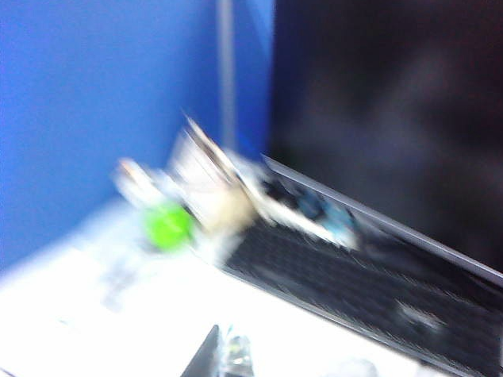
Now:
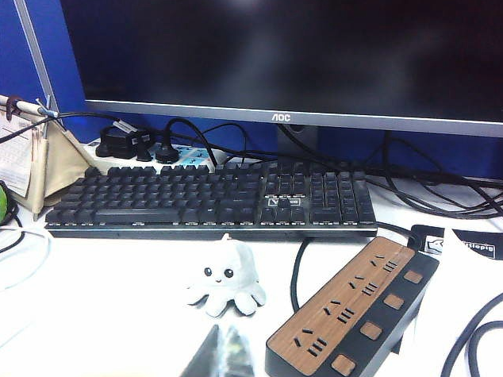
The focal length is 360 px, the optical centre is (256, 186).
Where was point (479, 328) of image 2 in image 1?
out of view
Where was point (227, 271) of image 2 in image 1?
out of view
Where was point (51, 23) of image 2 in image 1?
[247, 63]
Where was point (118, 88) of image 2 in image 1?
[295, 164]
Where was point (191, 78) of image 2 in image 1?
[362, 184]
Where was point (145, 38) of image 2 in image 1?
[332, 141]
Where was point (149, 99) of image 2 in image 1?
[318, 182]
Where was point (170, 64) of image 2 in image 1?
[347, 167]
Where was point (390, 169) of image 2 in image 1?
out of view
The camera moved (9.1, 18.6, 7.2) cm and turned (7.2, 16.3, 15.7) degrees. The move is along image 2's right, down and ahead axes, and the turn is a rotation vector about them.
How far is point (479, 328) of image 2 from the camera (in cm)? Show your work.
Same point in image 1: out of view, so can't triangulate
Depth by eye ≈ 32.4 cm
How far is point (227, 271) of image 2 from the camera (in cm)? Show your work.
Same point in image 1: out of view, so can't triangulate
Depth by eye ≈ 34.9 cm
